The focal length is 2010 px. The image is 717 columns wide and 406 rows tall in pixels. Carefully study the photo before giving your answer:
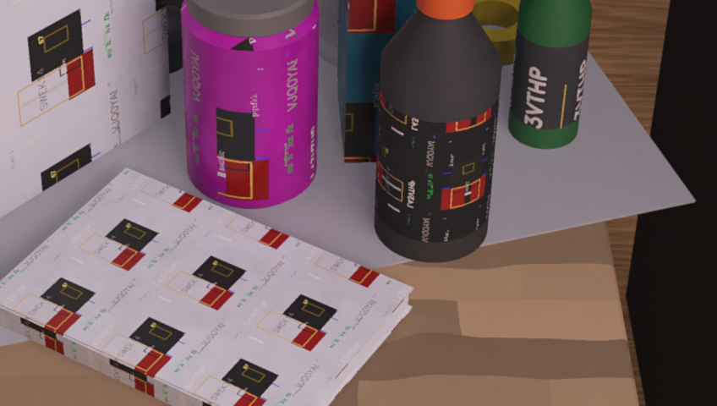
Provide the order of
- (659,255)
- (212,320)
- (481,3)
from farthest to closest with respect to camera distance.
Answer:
(659,255), (481,3), (212,320)

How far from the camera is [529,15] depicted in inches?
45.10

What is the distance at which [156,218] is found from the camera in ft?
3.662

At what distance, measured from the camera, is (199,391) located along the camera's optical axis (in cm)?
101.5

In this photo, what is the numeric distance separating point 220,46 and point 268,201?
0.356ft

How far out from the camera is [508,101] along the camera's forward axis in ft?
4.040

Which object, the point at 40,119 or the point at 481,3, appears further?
the point at 481,3

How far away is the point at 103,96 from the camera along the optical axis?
1.156m

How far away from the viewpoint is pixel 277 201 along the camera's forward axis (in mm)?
1141

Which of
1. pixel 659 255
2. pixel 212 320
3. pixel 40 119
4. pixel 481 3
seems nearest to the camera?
pixel 212 320

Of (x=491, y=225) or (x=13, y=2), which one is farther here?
(x=491, y=225)

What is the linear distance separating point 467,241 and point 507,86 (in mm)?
162

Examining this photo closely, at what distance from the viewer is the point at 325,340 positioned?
1.045 meters

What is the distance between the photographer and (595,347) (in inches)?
42.13

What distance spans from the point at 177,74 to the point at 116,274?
203 millimetres

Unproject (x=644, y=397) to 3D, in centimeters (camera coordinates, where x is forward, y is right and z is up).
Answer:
(232.4, 33.0, -22.5)

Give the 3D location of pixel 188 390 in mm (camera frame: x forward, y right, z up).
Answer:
(1015, -86, -94)

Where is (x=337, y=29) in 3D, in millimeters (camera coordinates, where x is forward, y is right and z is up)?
(1235, -13, 107)

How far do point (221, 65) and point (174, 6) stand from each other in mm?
219

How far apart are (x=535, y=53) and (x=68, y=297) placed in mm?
303

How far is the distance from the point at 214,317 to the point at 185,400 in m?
0.056

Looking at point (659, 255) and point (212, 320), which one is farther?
point (659, 255)

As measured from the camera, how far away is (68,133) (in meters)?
1.147
